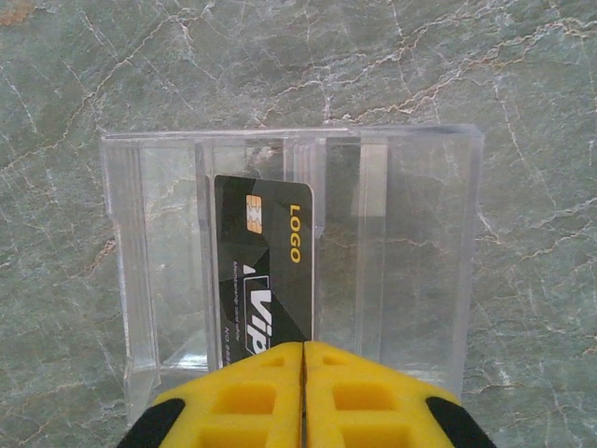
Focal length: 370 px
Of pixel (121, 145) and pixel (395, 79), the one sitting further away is pixel (121, 145).
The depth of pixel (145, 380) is 0.173 m.
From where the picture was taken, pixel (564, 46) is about 0.123 m away.
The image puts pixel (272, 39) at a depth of 0.137 m.
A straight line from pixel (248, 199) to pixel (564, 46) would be 0.119 m long.
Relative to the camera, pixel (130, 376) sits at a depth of 0.174 m.
